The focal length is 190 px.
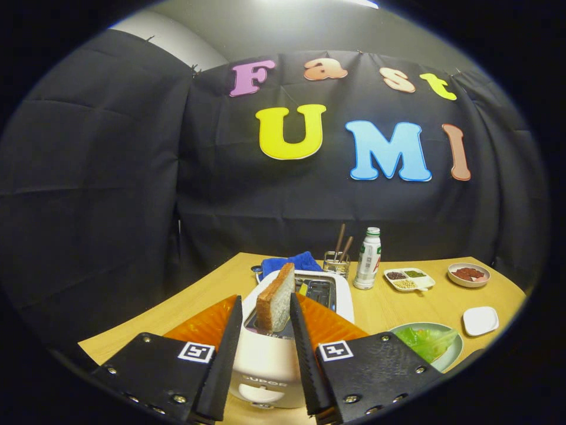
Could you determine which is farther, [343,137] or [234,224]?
[234,224]

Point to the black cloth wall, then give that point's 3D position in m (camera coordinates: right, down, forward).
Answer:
(117,195), at (-0.659, -0.091, 0.559)

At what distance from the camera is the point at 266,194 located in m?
0.801

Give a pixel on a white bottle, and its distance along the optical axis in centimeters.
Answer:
(368, 258), 48.3 centimeters

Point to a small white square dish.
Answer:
(480, 320)

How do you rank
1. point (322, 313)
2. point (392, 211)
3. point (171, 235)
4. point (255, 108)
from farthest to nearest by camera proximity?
point (171, 235) > point (255, 108) > point (392, 211) > point (322, 313)

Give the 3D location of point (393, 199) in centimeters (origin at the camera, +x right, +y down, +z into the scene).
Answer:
(44.0, -6.1, 67.6)

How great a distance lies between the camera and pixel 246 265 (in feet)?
2.275

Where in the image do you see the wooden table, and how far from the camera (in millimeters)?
(388, 307), 383 millimeters

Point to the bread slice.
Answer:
[277,298]

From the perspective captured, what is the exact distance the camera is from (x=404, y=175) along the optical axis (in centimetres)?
65.5

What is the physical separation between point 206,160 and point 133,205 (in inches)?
16.55

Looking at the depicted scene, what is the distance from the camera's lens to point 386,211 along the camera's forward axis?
2.254 ft

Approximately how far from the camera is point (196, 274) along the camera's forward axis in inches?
36.22

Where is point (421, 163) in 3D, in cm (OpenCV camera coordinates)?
(58.4, -23.9, 62.5)

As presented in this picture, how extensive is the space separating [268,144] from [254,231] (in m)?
0.438

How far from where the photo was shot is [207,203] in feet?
2.846

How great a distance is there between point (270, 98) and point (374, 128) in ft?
1.646

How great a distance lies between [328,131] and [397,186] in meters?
0.379

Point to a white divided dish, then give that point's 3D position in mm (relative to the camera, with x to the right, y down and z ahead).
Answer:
(408, 279), at (412, 237, 488)

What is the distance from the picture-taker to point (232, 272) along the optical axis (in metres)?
0.617

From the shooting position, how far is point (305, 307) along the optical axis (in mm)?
115
